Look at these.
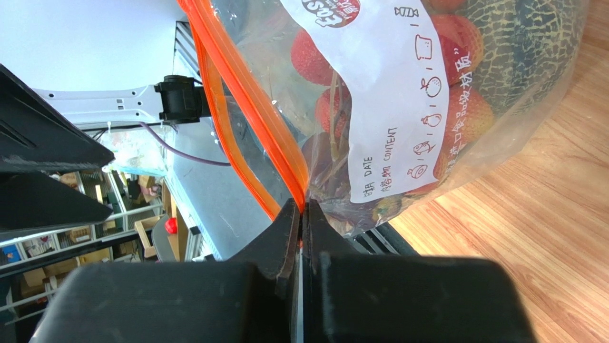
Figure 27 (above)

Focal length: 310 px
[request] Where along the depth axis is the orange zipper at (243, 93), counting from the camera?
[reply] roughly 114 mm
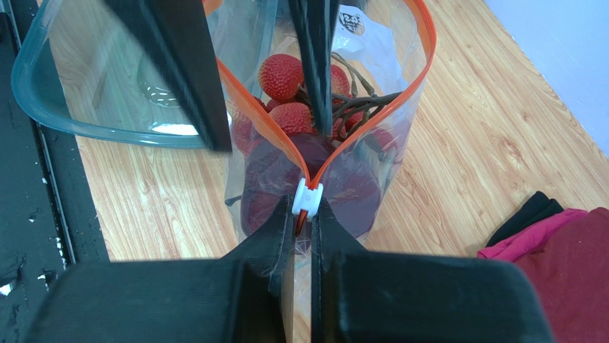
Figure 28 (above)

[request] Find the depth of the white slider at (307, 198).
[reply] roughly 114 mm
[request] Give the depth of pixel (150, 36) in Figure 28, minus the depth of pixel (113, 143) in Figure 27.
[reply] -838 mm
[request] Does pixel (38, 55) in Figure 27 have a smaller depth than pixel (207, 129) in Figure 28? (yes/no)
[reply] no
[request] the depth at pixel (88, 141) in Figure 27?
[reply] roughly 182 mm
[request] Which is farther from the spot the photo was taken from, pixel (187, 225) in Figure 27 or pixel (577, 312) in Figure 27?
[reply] pixel (187, 225) in Figure 27
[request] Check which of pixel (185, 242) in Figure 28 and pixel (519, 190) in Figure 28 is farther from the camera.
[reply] pixel (519, 190) in Figure 28
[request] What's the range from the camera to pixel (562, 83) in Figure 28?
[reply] roughly 504 mm
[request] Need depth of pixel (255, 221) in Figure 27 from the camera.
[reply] roughly 668 mm
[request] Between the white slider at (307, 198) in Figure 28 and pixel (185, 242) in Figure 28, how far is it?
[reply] roughly 277 mm
